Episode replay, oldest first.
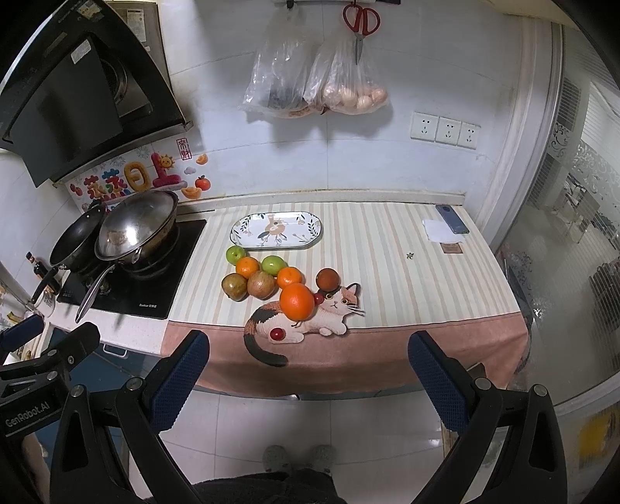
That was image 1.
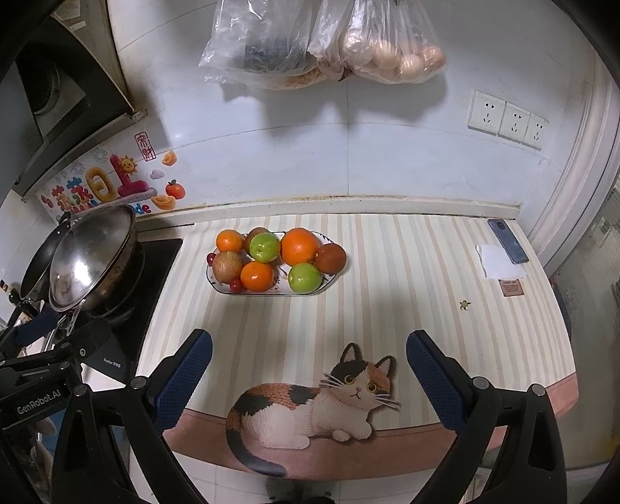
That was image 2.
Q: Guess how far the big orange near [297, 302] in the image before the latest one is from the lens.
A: 496 mm.
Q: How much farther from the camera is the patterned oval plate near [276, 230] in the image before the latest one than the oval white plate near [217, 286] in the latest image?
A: 277 mm.
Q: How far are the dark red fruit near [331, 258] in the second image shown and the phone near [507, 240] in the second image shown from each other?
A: 501 mm.
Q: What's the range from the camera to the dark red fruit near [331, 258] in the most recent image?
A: 408 mm.
